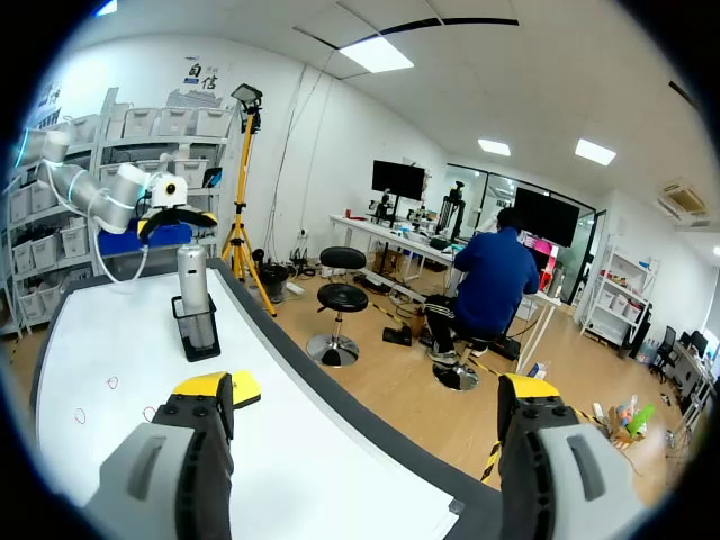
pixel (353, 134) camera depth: 3.03 metres
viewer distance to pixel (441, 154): 4.99 metres
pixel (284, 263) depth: 2.93 metres
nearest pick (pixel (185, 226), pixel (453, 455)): pixel (453, 455)
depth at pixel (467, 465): 0.85 metres
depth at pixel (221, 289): 0.57 metres
